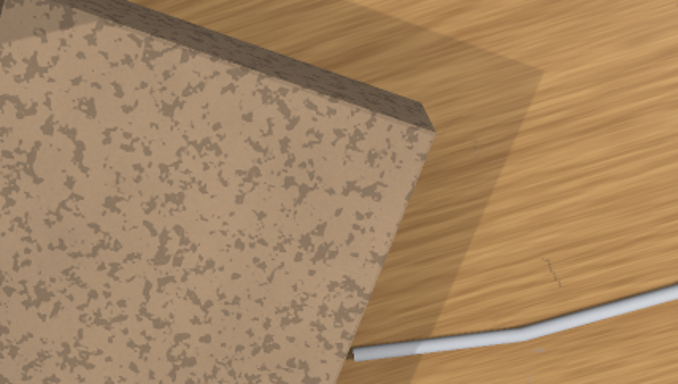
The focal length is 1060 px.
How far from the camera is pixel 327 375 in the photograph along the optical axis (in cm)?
25.5

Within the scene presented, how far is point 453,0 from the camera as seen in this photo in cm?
26.1

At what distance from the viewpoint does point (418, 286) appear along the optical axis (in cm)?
28.3

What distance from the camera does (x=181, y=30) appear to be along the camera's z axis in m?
0.245

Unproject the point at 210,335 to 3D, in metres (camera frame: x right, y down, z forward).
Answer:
(-0.031, 0.034, 0.250)

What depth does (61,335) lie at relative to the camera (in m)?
0.249

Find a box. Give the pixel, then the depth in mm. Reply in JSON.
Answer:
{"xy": [129, 327], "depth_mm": 249}

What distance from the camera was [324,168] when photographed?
0.239 m

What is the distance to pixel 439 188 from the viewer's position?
0.902ft

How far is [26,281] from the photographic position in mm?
244
